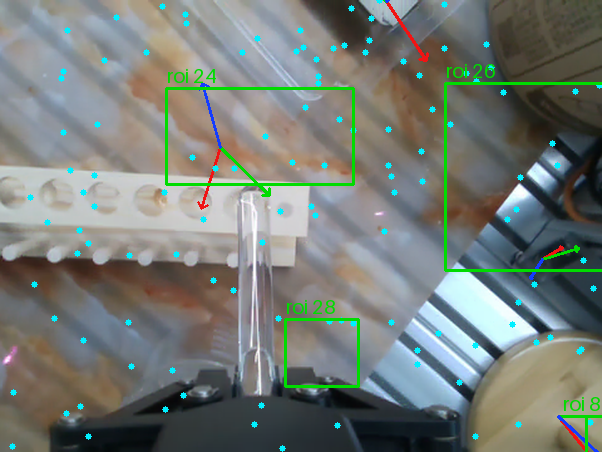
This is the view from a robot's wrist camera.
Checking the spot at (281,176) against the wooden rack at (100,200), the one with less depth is the wooden rack at (100,200).
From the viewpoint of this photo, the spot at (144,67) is forty-three centimetres away.
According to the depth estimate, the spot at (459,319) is forty-seven centimetres from the camera.
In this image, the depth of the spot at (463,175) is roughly forty-six centimetres.
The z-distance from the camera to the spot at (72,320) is forty-four centimetres.
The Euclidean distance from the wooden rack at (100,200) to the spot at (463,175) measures twenty-eight centimetres.
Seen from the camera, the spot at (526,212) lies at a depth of forty-seven centimetres.
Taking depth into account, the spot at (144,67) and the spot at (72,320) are twenty-one centimetres apart.
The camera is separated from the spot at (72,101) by forty-three centimetres.
